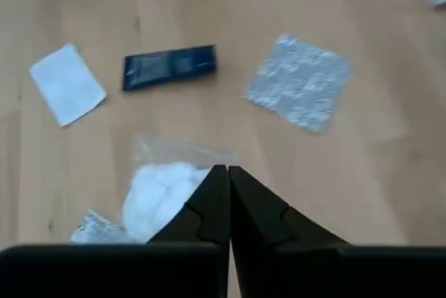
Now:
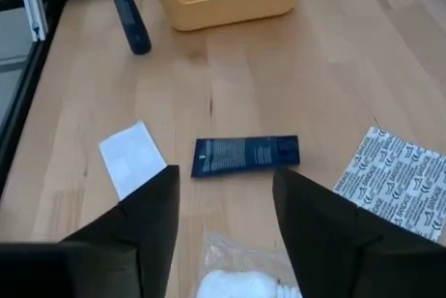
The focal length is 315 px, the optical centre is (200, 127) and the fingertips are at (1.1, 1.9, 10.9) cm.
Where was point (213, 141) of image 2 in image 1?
[141, 57]
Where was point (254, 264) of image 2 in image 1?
[178, 156]
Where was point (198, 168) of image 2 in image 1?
[127, 83]
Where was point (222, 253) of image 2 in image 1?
[152, 148]
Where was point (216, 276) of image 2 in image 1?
[147, 168]
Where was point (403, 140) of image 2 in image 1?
[306, 44]
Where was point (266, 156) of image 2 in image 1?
[187, 65]
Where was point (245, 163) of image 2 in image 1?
[170, 74]
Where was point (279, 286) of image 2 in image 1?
[198, 170]
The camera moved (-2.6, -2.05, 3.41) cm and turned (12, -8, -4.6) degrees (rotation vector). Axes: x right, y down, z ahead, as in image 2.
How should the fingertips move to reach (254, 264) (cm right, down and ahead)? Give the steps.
In image 1: (178, 156)
Lens distortion: small
Corrected for the turn = (178, 156) rotated by (-12, 8, 4.6) degrees = (217, 225)
Shift in y = 225 - 264 = -39 px
Pixels from centre = 225 - 127 = 98 px
Depth = (focal length * move down - pixels from centre * move ahead) / shift = (315 * (-2.05) - 98 * 3.41) / (-39) = (-645.75 - 334.18) / (-39) = -979.93 / (-39) = 25.1 cm
Right of the camera = (x - centre x) * depth / focal length = (254 - 200) * 25.1 / 315 = 4.3 cm
Down from the camera = (y - centre y) * depth / focal length = (264 - 127) * 25.1 / 315 = 10.9 cm
From the fingertips = (right, down, depth) - fingertips = (4.3, 10.9, 25.1) - (1.1, 1.9, 10.9) = (3.2, 9.0, 14.2) cm
Is that point where the fingertips would close? no
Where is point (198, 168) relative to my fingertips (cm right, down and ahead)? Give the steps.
In image 1: (127, 83)
Lens distortion: small
Corrected for the turn = (127, 83) rotated by (-12, 8, 4.6) degrees = (174, 146)
Shift in x = 174 - 198 = -24 px
Pixels from centre = 174 - 200 = -26 px
Depth = (focal length * move right - pixels from centre * move ahead) / shift = (315 * (-2.6) - (-26) * 3.41) / (-24) = (-819 - (-88.66)) / (-24) = -730.34 / (-24) = 30.4 cm
Right of the camera = (x - centre x) * depth / focal length = (198 - 200) * 30.4 / 315 = -0.2 cm
Down from the camera = (y - centre y) * depth / focal length = (168 - 127) * 30.4 / 315 = 4.0 cm
From the fingertips = (right, down, depth) - fingertips = (-0.2, 4.0, 30.4) - (1.1, 1.9, 10.9) = (-1.3, 2.1, 19.5) cm
Is that point where the fingertips would close? no
